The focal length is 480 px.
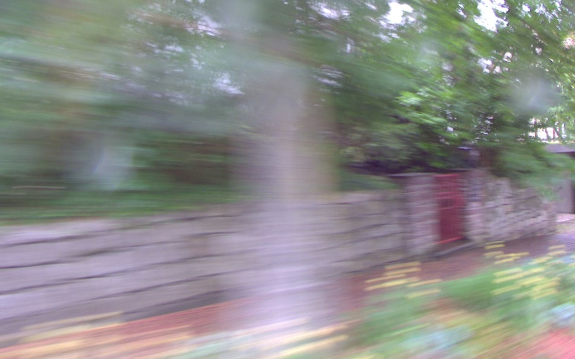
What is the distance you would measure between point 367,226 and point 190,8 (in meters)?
6.16

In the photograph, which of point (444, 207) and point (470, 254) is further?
point (444, 207)

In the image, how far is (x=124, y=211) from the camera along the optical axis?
16.9 feet

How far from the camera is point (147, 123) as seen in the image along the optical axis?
5.14 metres

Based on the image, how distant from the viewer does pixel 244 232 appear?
6098mm

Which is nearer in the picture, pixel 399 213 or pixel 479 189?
pixel 399 213

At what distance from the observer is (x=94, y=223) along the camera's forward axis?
4944 millimetres

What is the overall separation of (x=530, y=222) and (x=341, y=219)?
6900mm

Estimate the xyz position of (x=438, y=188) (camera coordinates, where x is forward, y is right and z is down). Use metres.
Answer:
(10.53, 3.43, 0.19)

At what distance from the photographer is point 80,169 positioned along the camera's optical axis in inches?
226

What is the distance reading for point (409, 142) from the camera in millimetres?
11121

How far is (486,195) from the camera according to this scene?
9841 mm

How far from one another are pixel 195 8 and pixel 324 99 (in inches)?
191

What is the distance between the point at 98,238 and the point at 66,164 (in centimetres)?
129

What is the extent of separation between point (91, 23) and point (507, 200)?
34.6 feet

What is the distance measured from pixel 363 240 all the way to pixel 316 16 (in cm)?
605

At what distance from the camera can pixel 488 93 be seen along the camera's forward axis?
958 centimetres

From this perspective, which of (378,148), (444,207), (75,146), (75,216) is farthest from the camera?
(378,148)

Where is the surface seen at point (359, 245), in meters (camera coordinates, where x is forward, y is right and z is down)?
(7.35, 1.12, 0.99)

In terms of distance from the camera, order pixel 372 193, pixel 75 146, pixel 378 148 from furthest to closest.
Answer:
pixel 378 148 > pixel 372 193 > pixel 75 146

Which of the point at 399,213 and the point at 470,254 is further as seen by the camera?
the point at 470,254

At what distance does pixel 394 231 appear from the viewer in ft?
26.2

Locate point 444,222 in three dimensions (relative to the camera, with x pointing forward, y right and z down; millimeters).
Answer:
(9121, 3074, 814)
